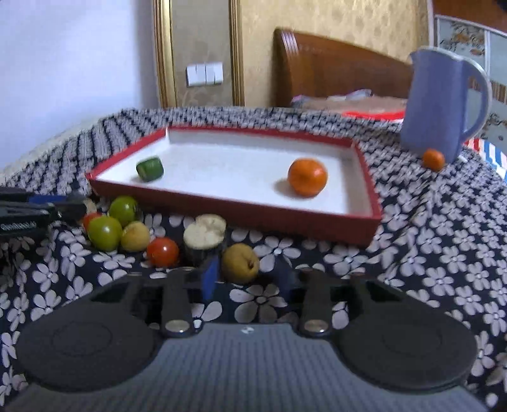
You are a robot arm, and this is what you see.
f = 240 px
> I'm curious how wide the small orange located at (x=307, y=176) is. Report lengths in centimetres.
Just about 4.3 centimetres.
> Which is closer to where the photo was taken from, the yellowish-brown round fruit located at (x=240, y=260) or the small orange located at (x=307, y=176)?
the yellowish-brown round fruit
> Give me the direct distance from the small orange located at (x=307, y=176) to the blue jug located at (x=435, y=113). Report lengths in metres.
Approximately 0.357 metres.
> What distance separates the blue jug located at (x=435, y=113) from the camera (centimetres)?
About 33.1 centimetres from the camera.
